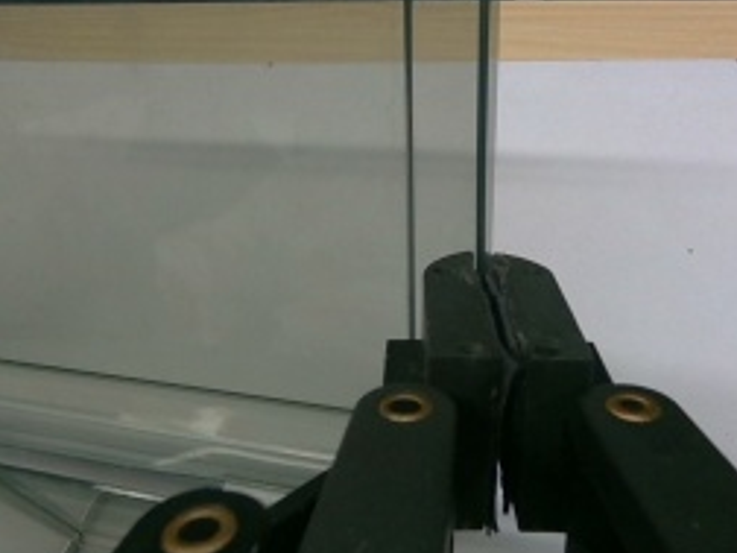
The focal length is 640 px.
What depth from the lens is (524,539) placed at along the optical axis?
143mm

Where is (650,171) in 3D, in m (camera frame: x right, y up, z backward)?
(0.096, 0.036, -0.207)

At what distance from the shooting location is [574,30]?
311 mm

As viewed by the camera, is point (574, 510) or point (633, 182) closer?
point (574, 510)

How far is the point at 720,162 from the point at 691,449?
175 millimetres

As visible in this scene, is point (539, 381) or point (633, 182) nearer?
point (539, 381)

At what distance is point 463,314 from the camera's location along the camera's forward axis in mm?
87

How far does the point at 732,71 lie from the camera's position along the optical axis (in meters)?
0.231

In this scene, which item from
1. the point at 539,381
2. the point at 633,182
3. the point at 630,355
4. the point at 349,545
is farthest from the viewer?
the point at 633,182

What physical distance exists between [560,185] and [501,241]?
0.031 m

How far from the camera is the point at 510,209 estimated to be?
209 mm

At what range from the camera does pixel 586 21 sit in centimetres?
31.4

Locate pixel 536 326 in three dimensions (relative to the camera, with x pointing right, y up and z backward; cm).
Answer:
(2.2, -0.7, -8.3)

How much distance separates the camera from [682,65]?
23.9 centimetres

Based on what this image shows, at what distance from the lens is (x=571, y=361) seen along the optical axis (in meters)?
0.075

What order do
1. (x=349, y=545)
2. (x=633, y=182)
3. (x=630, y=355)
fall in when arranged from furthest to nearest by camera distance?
(x=633, y=182) > (x=630, y=355) > (x=349, y=545)

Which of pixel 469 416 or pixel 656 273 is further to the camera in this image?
pixel 656 273

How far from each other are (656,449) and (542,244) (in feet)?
0.458

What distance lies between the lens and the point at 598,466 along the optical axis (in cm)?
6.5

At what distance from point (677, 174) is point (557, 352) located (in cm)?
15.7

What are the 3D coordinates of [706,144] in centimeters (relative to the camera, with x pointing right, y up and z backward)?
(11.7, 4.6, -21.0)

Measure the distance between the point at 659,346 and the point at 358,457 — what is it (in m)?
0.130
